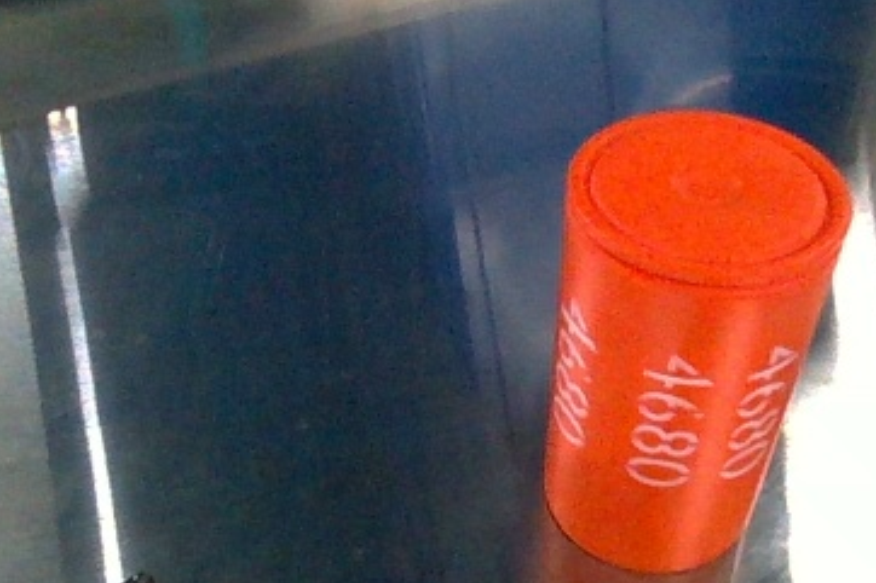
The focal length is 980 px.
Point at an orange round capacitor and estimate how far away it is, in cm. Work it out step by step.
Location: (707, 218)
Opposite edges: (558, 331), (804, 351)
Size in pixels = sqrt((804 - 558)^2 + (351 - 331)^2) = 247 px
Physical size: about 4.3 cm
Depth = focal length * physical size / size in pixels = 980 * 4.3 / 247 = 17.1 cm
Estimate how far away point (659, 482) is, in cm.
18.7
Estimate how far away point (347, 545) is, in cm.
21.4
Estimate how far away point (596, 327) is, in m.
0.168
